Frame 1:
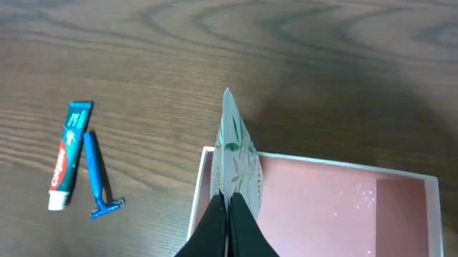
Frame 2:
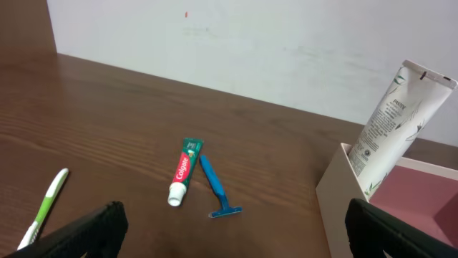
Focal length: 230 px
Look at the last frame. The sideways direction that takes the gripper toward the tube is right.
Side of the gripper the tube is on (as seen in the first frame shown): left
